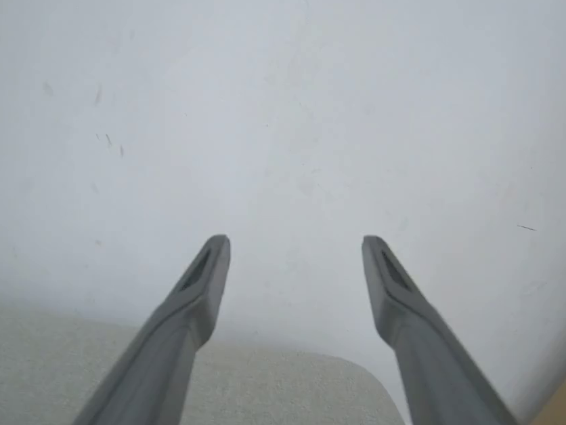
Query: Give me the direct distance from point (388,325) to point (477,167). [millimeters]
Result: 510 mm.
Query: Which is closer to where the photo was taken from, point (96,208) or point (388,325)?
Result: Point (388,325).
Query: Could you estimate how far point (199,272) is from the camera? [millimeters]
Result: 94 mm.
Query: Distance, point (101,203) to point (203,421)? [millimeters]
Result: 334 mm.
Query: Depth to point (203,421), please. [millimeters]
Result: 340 mm.
Query: In this picture, how far from the camera is point (101,203)? [millimeters]
Result: 504 mm.
Query: please estimate depth for point (76,75)
[millimeters]
Result: 430 mm.
Query: Let me know the depth of point (477,167). [millimeters]
Result: 501 mm.
